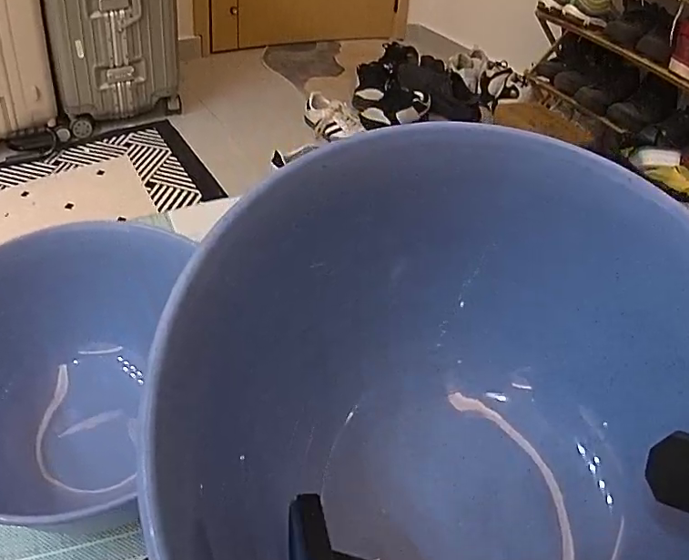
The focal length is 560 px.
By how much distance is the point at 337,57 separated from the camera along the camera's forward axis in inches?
117.04

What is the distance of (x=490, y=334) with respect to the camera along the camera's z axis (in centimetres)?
20.5

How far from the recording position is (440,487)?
0.189m

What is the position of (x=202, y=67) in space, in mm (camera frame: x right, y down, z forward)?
(-705, -1134, 2667)

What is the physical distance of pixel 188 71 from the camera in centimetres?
263.1

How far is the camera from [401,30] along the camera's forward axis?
134.13 inches

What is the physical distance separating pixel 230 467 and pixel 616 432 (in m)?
0.157

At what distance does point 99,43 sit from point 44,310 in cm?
192.7

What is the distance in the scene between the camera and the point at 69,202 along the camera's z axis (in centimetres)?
169.6

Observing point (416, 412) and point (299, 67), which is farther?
point (299, 67)

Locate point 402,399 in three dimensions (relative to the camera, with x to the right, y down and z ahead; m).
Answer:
(0.022, 0.043, 0.196)

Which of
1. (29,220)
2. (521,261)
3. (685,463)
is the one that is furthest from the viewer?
(29,220)

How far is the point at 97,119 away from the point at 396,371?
7.685 feet

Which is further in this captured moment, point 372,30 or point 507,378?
point 372,30

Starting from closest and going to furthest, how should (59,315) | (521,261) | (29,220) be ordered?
1. (521,261)
2. (59,315)
3. (29,220)

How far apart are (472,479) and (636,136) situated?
2132mm

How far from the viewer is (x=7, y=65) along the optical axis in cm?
172.1

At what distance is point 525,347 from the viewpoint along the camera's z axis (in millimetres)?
206

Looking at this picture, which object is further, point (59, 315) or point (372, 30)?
point (372, 30)

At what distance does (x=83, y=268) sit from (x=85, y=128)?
1990 millimetres

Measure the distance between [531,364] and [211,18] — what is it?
2.936m

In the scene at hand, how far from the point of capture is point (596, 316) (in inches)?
7.88

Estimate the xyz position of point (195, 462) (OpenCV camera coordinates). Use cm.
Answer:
(-3.2, 3.9, 11.1)
